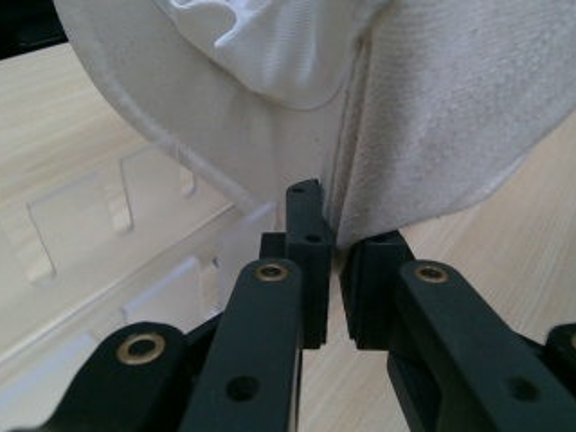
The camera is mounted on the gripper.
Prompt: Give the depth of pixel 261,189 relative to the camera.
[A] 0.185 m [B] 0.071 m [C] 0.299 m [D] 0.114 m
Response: A

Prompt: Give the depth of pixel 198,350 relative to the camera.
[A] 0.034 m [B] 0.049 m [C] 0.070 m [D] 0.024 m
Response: C

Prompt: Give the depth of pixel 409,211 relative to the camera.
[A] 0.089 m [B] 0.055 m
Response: A

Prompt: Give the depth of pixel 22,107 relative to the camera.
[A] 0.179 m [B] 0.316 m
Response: B

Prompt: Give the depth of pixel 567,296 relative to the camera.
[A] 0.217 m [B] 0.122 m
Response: A

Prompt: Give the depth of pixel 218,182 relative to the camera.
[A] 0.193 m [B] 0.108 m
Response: A

